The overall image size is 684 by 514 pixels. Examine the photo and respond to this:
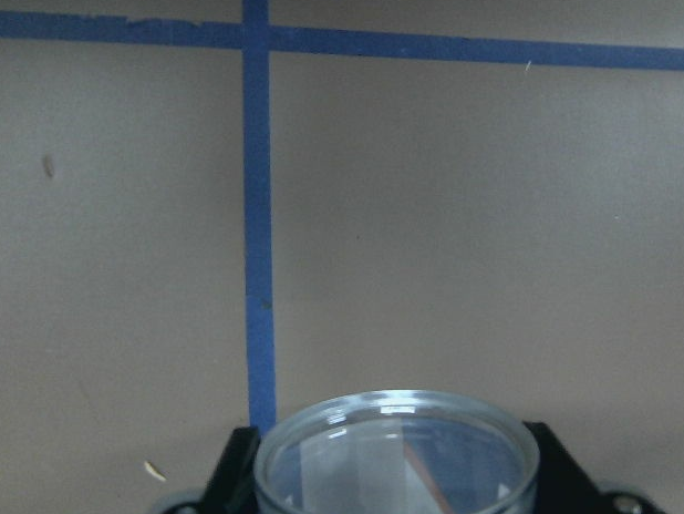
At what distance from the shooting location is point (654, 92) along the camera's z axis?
22.4 centimetres

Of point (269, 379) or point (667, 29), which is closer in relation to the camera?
point (269, 379)

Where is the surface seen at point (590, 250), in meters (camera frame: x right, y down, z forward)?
(0.106, -0.003, 0.217)

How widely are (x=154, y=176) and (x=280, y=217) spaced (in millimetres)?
49

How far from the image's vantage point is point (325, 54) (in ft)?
0.666

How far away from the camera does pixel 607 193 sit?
21.9cm

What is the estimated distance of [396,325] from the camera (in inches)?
8.05

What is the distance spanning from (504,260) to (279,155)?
0.330 feet

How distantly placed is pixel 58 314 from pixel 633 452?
23.9 cm

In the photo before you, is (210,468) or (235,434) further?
(210,468)

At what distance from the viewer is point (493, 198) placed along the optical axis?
0.694 ft

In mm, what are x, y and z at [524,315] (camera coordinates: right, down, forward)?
(76, 24, 212)

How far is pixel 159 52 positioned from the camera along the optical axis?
0.636 ft

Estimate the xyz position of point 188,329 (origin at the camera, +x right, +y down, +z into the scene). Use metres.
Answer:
(-0.057, 0.027, 0.193)

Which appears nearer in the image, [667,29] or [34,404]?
[34,404]

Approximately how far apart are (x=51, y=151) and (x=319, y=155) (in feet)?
0.321

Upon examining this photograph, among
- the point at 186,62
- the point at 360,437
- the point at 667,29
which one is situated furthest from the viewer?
the point at 667,29

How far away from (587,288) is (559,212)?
1.36 inches

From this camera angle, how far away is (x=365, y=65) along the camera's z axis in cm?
20.5

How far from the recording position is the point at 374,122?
20.5cm

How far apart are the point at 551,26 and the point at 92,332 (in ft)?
0.727

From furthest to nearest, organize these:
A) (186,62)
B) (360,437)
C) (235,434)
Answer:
(186,62) > (360,437) > (235,434)

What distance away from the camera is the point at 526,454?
141 mm
